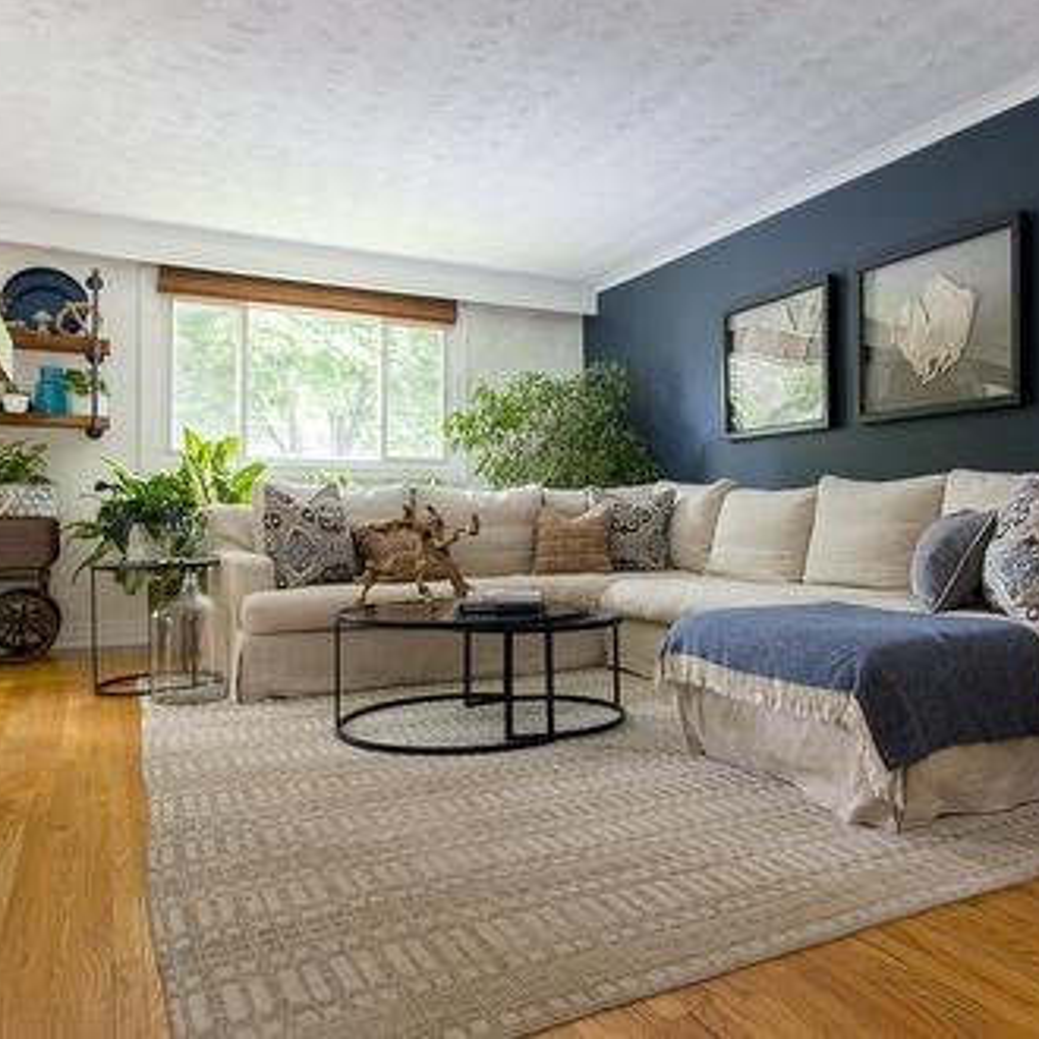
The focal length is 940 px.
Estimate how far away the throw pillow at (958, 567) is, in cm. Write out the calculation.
Opposite edges: (953, 511), (953, 609)
Actual size ≈ 30.7 cm
Size in pixels = 609 - 511 = 98 px
Distance from the camera = focal length × actual size / size in pixels = 940 × 30.7 / 98 = 294.5 cm
